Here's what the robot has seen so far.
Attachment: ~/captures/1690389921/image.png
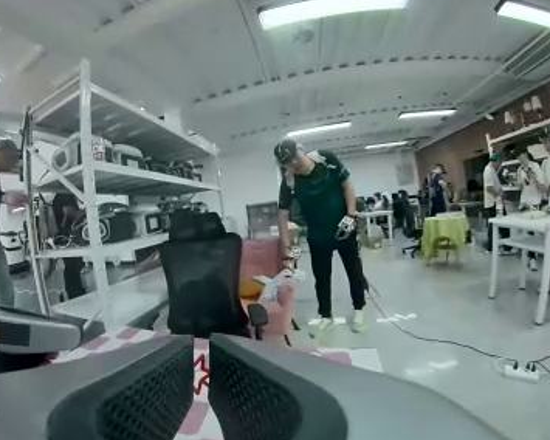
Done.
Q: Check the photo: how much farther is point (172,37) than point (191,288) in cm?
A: 57 cm
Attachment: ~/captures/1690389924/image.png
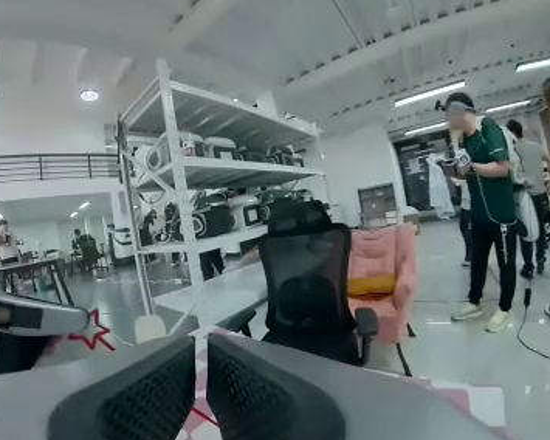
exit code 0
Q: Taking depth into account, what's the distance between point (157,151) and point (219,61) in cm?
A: 187 cm
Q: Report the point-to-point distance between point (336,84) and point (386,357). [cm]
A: 387 cm
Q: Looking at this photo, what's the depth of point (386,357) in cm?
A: 147 cm
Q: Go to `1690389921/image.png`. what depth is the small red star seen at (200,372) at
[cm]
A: 48 cm
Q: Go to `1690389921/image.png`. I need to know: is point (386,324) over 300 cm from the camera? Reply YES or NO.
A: NO
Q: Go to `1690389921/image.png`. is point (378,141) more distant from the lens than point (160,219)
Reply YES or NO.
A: YES
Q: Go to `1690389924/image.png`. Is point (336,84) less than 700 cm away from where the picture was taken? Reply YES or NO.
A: YES
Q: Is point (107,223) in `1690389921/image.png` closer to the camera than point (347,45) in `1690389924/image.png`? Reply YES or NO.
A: YES
